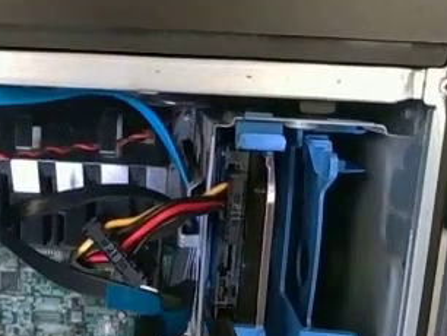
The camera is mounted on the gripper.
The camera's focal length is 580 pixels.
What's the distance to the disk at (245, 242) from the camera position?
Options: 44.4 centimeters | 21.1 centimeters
21.1 centimeters
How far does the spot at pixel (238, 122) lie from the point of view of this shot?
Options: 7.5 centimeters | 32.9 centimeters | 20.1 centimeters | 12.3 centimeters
20.1 centimeters
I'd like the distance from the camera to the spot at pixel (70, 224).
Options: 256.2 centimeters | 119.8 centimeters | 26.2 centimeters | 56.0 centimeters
26.2 centimeters
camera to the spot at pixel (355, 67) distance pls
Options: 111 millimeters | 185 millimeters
185 millimeters
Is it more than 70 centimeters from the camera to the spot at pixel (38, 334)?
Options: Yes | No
No
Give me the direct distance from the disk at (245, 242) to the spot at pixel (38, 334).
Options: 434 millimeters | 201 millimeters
201 millimeters
